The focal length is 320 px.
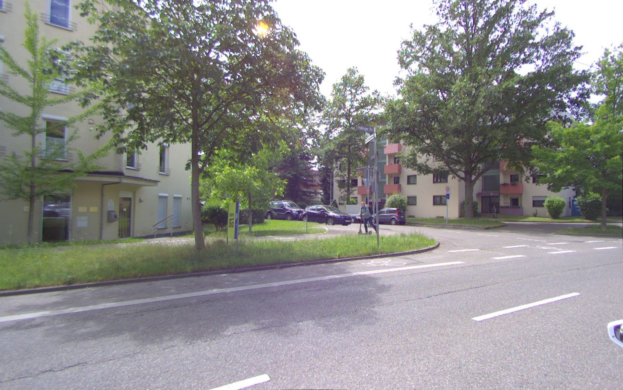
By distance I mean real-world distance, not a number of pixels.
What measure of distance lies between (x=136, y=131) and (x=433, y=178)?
38.3 metres

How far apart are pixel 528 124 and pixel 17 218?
102ft

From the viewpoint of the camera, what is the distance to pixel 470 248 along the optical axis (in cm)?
1159

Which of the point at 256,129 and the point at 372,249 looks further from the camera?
the point at 256,129

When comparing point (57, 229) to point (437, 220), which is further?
point (437, 220)

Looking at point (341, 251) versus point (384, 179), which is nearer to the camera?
point (341, 251)

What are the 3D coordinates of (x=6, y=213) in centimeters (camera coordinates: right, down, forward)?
(-1278, 64, 1328)

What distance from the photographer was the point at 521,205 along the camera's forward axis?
127 ft

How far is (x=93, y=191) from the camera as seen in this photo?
49.7 ft

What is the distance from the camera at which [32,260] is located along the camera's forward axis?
22.2 ft

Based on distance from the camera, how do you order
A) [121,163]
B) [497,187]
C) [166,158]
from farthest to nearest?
[497,187] → [166,158] → [121,163]

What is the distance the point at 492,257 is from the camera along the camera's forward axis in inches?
382

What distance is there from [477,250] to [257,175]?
10.5 metres

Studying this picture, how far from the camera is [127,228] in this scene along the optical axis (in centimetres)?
1753

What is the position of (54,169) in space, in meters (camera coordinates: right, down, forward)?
(-10.64, -1.11, 13.11)

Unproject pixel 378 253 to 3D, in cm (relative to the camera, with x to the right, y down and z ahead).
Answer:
(205, 169, 1010)

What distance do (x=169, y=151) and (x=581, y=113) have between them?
93.0 feet

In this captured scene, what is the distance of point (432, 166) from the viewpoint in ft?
111

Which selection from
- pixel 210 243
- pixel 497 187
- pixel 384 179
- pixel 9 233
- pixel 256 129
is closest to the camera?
pixel 210 243

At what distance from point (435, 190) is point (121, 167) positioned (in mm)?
34650

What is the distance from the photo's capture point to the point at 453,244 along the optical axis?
1286 centimetres

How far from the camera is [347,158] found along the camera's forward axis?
123 feet

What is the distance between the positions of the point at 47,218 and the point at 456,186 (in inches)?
1497
